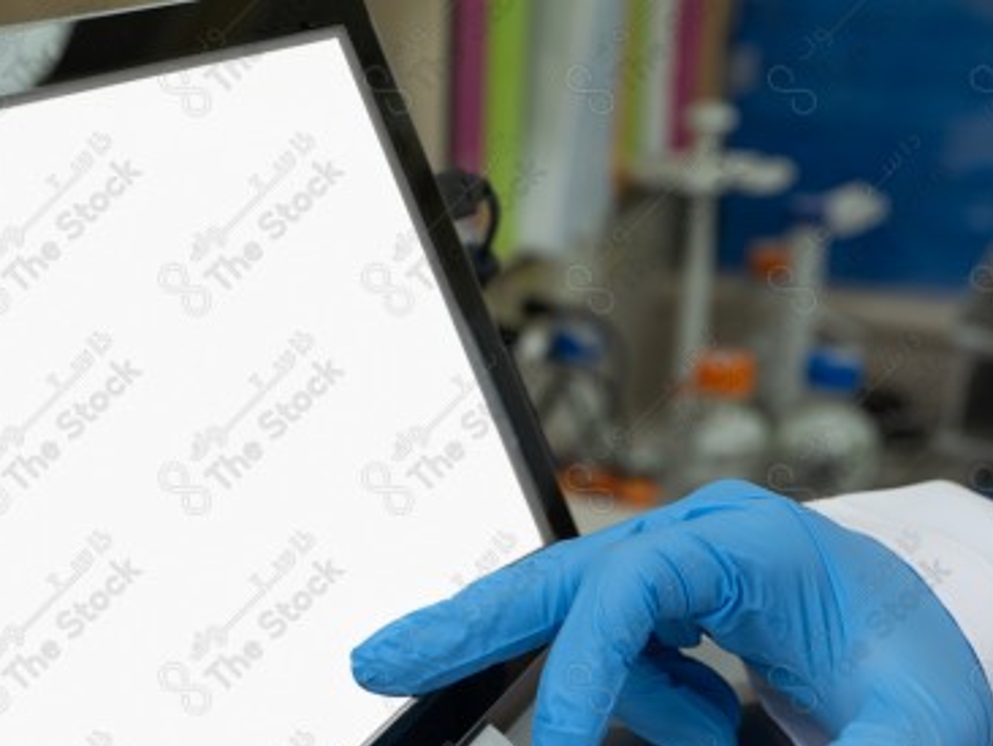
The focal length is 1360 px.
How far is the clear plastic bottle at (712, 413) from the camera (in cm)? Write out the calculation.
Edges: (716, 348), (716, 480)
Real size ≈ 22.1 cm
Size in the image = 480 - 348 = 132 px
Distance = focal length × real size / size in the image = 1360 × 22.1 / 132 = 227.7 cm
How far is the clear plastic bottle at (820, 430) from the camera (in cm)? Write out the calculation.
Edges: (826, 344), (826, 495)
Real size ≈ 25.2 cm
Size in the image = 495 - 344 = 151 px
Distance = focal length × real size / size in the image = 1360 × 25.2 / 151 = 227.0 cm
